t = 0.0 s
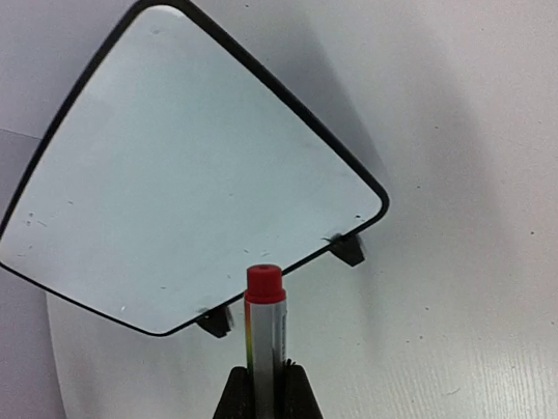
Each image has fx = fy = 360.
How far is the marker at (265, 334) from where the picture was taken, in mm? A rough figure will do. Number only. 85
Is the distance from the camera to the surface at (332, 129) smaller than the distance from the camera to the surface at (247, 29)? Yes.
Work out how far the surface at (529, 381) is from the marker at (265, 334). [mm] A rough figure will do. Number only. 238
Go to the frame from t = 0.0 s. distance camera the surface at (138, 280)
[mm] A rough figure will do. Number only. 290
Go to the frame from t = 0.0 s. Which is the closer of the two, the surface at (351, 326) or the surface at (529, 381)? surface at (529, 381)
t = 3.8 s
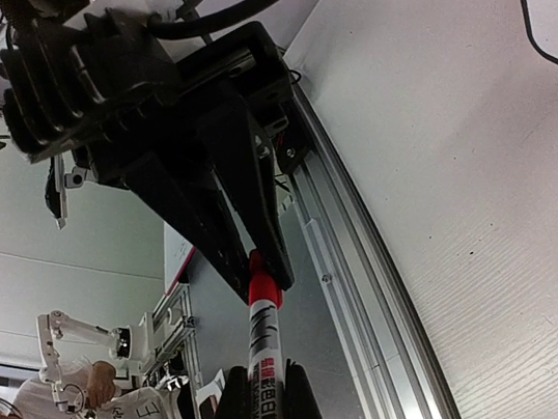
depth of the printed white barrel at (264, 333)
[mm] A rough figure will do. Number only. 111
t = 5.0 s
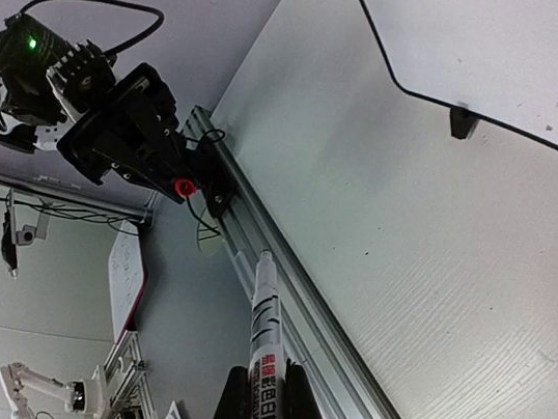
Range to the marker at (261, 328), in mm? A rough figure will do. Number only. 109
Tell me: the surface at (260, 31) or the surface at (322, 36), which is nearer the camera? surface at (322, 36)
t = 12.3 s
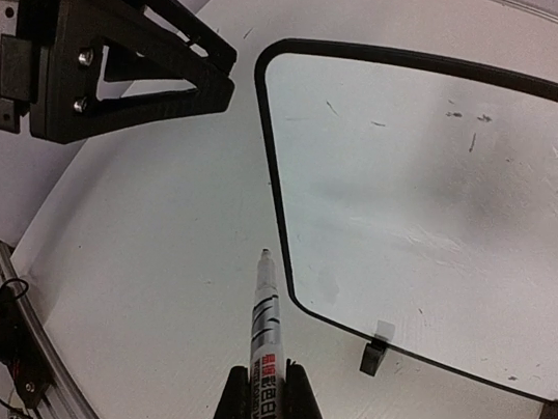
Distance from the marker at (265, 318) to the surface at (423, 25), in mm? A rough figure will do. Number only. 427
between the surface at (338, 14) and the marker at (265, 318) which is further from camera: surface at (338, 14)
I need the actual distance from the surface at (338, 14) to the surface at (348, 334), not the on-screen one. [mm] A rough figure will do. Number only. 410
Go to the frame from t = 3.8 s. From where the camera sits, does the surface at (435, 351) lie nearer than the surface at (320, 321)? Yes.
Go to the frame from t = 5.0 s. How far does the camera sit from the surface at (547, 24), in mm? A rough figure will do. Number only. 160
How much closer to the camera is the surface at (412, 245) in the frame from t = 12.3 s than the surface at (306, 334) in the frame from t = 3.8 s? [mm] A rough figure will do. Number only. 272
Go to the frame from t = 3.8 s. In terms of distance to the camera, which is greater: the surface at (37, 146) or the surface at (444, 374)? surface at (444, 374)
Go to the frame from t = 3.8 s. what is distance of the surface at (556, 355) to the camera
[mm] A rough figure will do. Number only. 200
